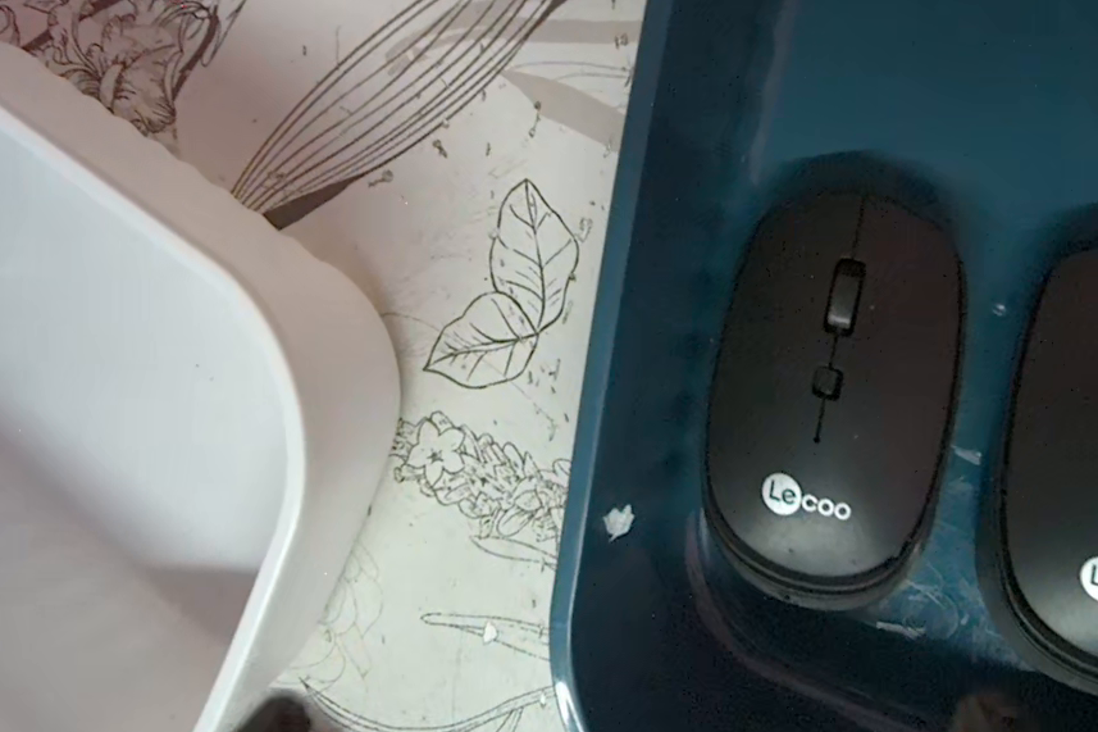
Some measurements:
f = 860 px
In reality, the black mouse at <834, 381> is 55 mm wide.
